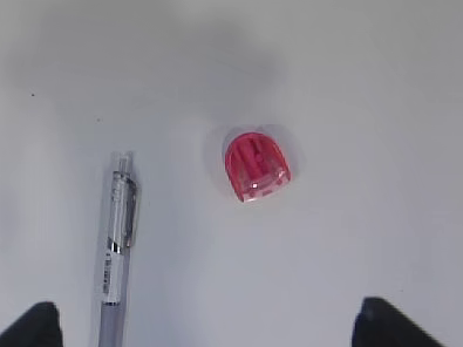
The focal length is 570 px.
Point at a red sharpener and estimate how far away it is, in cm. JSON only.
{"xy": [257, 168], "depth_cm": 35.8}
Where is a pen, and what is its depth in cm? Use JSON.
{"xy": [124, 191], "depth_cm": 36.8}
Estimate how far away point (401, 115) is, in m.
0.367
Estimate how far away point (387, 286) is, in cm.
36.4
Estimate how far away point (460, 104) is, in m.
0.365
